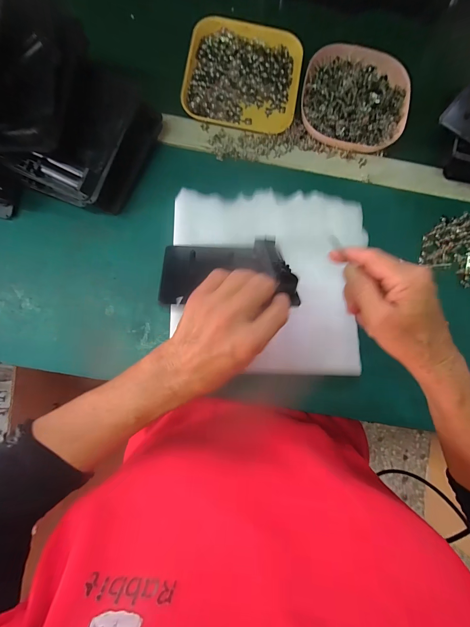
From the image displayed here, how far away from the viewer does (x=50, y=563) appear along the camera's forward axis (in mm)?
185

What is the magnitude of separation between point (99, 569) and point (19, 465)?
0.348 feet

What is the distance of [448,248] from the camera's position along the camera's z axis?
37.7 centimetres

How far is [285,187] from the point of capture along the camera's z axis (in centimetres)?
37.1

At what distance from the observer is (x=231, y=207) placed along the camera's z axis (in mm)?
361

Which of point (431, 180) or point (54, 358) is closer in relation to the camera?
point (54, 358)

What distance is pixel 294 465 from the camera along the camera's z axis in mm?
257

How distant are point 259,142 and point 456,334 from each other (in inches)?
13.85

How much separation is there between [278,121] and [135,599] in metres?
0.482

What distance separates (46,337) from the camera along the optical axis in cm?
34.6

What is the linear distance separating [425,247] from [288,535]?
364 mm

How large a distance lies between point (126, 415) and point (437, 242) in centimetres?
41.6

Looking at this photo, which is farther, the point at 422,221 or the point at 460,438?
the point at 422,221

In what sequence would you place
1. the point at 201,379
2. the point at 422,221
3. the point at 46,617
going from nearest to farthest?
1. the point at 46,617
2. the point at 201,379
3. the point at 422,221

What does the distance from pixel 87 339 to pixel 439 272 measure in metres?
0.444

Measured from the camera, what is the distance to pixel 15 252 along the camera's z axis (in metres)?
0.352

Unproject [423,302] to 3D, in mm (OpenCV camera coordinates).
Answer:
(146, -9, 227)

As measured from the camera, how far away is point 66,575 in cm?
17.7

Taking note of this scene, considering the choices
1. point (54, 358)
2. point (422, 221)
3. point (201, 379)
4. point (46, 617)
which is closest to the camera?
point (46, 617)

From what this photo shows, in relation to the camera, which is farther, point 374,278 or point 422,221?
point 422,221

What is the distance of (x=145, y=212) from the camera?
359 millimetres

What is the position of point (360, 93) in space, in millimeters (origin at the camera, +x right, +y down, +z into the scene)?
(159, -278, 371)

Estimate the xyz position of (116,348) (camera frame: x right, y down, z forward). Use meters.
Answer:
(-0.140, 0.042, 0.345)
